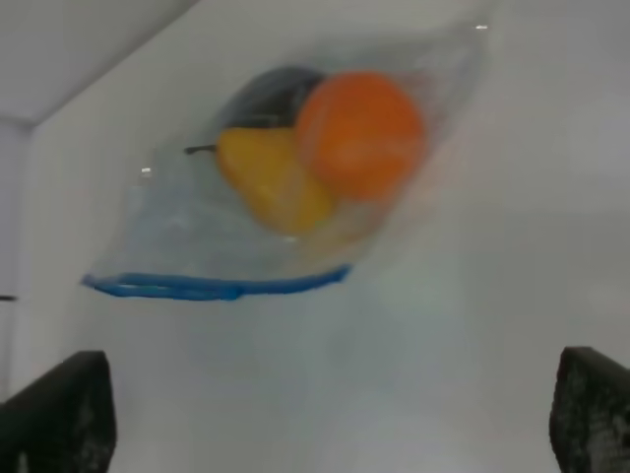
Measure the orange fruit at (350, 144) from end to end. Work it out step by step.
True span ≈ 7.1 cm
Opposite edges: (320, 178), (402, 90)
Span in pixels = sqrt((402 - 320)^2 + (178 - 90)^2) = 120 px
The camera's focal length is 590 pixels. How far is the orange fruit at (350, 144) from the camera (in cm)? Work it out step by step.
Distance from the camera = focal length * true span / span in pixels = 590 * 7.1 / 120 = 34.9 cm
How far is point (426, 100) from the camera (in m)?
0.36
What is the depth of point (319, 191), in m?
0.37
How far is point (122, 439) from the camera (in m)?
0.54
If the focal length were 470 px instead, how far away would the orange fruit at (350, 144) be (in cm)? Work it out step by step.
Distance from the camera = focal length * true span / span in pixels = 470 * 7.1 / 120 = 27.8 cm
